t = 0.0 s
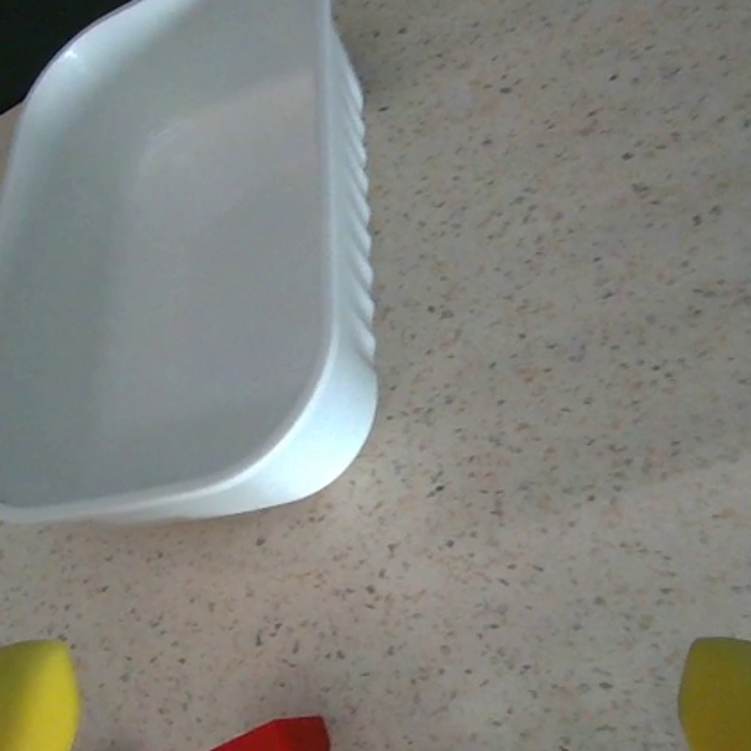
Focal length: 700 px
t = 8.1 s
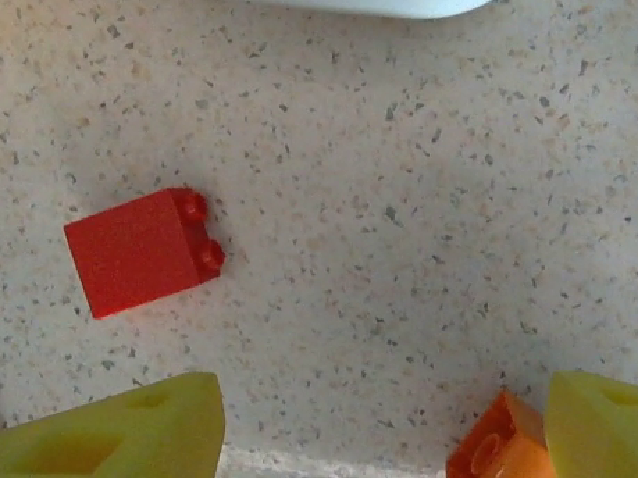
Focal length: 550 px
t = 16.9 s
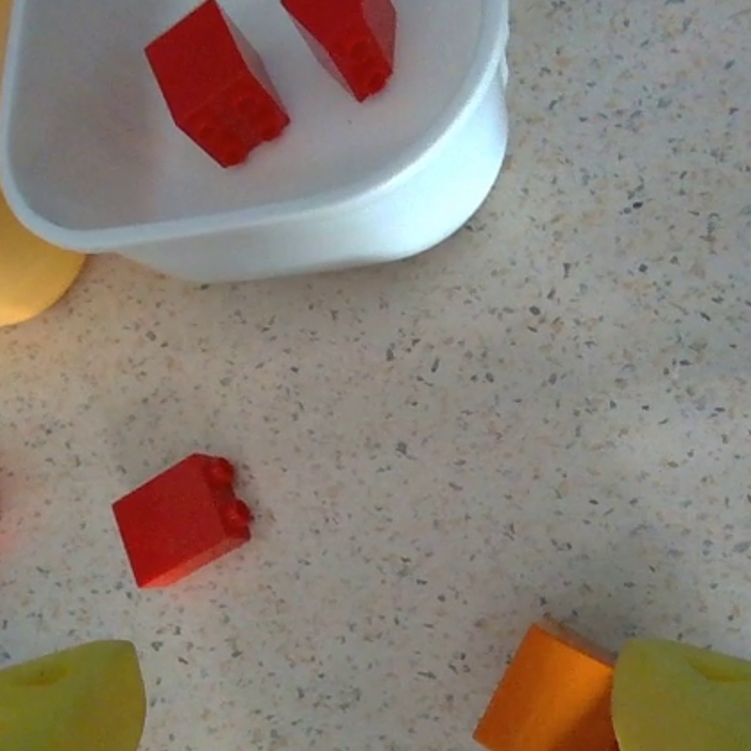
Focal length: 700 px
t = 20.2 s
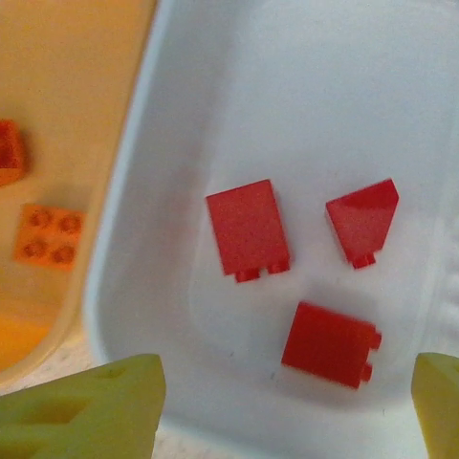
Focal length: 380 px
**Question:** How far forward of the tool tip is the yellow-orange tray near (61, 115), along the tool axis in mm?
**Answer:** 162 millimeters more.

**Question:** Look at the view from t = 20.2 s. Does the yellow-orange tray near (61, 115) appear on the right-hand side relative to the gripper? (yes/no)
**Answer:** no

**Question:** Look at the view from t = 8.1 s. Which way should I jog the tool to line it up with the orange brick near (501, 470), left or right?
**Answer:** My answer: right.

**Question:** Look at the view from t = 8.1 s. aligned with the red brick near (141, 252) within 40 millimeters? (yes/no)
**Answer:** no

